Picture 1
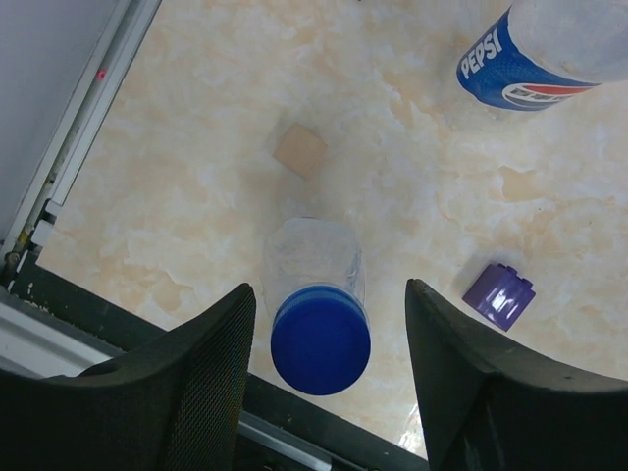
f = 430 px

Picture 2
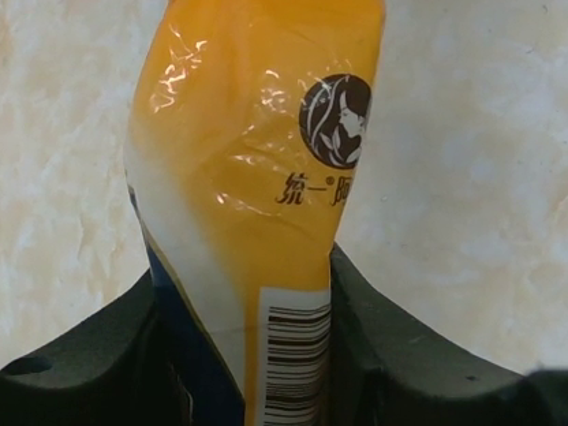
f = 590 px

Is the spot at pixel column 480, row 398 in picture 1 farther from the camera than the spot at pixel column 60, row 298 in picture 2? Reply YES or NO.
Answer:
NO
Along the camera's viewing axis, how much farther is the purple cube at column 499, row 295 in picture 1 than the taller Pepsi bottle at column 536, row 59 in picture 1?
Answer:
roughly 118 mm
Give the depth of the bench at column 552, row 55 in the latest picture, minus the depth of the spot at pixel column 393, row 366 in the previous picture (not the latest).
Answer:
-112 mm
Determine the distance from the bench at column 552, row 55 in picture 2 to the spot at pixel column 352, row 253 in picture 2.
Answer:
roughly 118 mm
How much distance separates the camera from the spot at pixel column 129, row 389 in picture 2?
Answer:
roughly 71 mm
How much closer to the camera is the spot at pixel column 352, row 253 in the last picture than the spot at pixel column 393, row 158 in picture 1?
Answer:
71 mm
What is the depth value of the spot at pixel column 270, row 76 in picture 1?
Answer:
roughly 341 mm
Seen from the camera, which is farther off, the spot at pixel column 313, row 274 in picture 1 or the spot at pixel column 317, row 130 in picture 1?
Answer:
the spot at pixel column 317, row 130 in picture 1
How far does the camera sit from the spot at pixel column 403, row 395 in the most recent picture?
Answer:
roughly 66 mm
